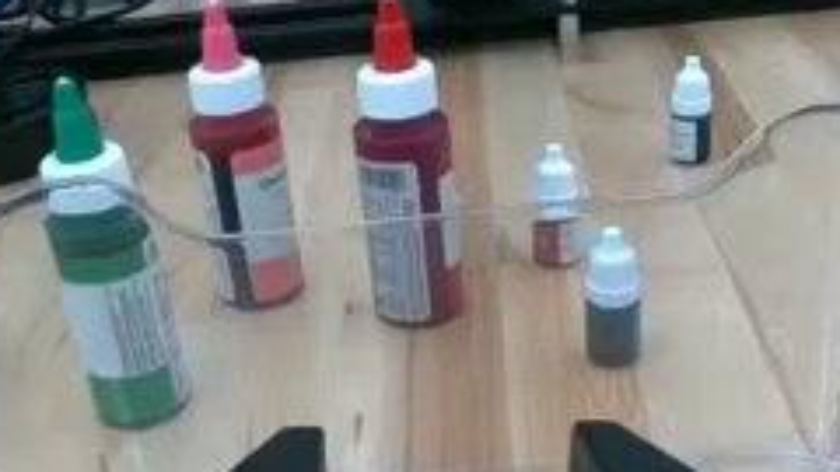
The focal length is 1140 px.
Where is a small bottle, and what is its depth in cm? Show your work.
Position in the image: (99, 232)
Endpoints: (69, 83), (143, 424)
Size in pixels = sqrt((143 - 69)^2 + (424 - 83)^2) = 349 px
True size ≈ 11.9 cm
Depth = focal length * true size / size in pixels = 1140 * 11.9 / 349 = 38.9 cm
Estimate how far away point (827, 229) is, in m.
0.46
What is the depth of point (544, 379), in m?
0.39
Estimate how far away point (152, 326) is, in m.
0.38
